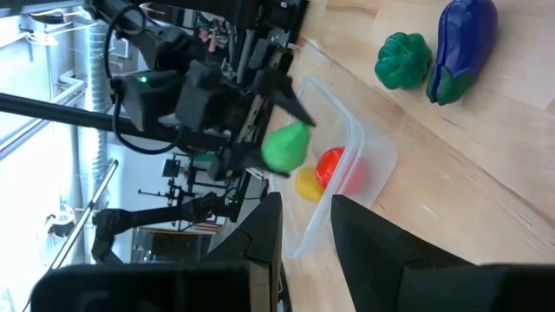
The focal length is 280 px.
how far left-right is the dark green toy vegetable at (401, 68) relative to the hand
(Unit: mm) Probably 98 mm to the right.
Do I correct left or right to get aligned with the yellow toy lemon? The answer is right.
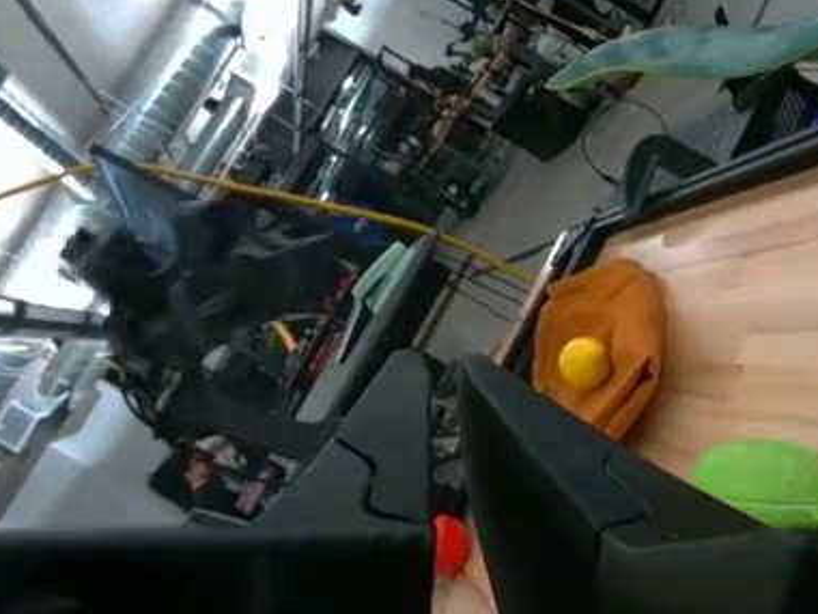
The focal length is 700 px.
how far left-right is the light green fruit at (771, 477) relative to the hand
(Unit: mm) Probably 176 mm to the right.
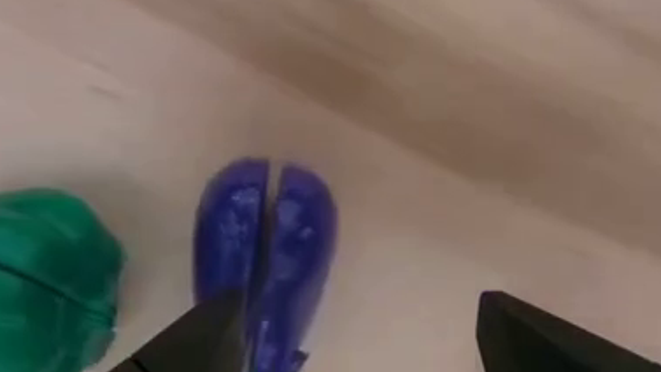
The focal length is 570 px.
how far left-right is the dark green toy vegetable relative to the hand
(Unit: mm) Probably 72 mm to the left.
